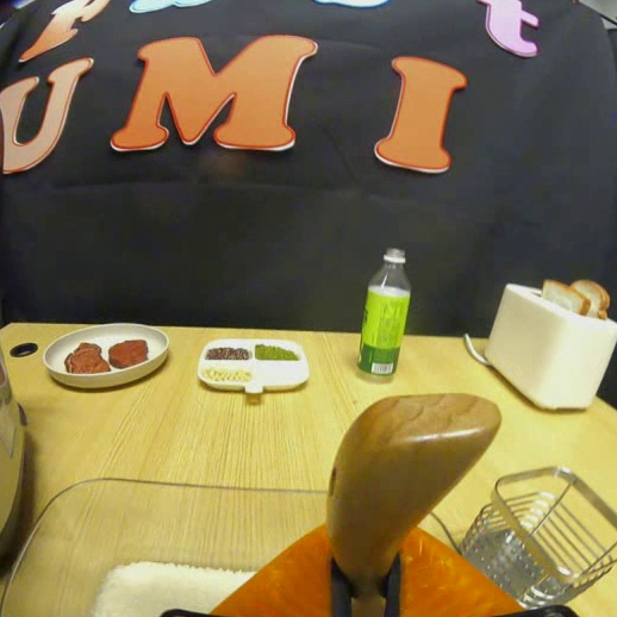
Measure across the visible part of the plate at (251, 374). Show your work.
Real span ≈ 16.2 cm
Opposite edges: (198, 366), (307, 366)
Apparent span = 307 - 198 = 109 px
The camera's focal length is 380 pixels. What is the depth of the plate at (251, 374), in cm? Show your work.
Distance = focal length × real span / apparent span = 380 × 16.2 / 109 = 56.5 cm
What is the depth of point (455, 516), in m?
0.311
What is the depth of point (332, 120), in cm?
59.5
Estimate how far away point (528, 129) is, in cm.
66.9
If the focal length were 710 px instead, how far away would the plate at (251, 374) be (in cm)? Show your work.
Distance = focal length × real span / apparent span = 710 × 16.2 / 109 = 105.5 cm
